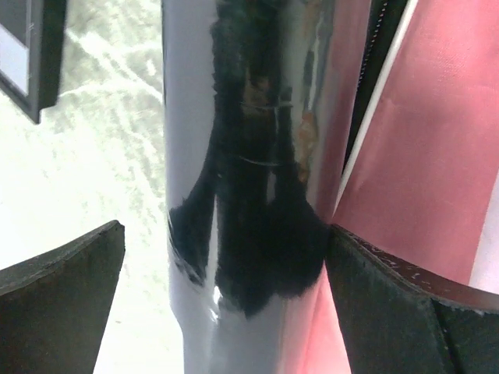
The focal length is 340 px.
Operator: Is the dark tube at (259, 97) found on the right side of the jaws from the camera's view? (yes/no)
Robot: Yes.
